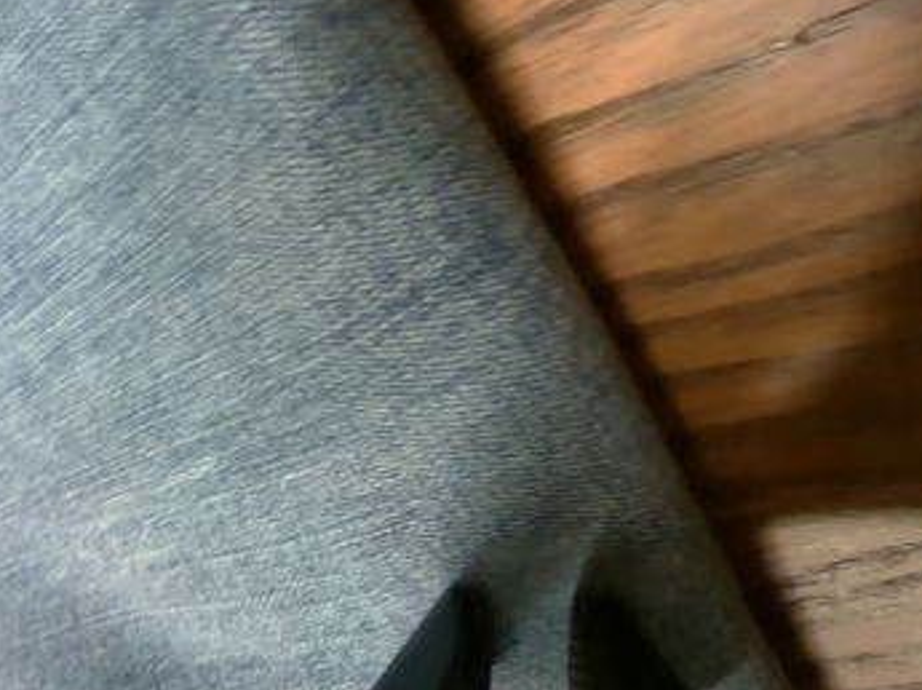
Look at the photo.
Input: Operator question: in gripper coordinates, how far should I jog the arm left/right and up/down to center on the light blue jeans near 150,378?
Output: You'd move 4.5 cm left and 2.2 cm up.
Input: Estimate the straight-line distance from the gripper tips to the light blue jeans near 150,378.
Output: Distance is 5.3 cm.
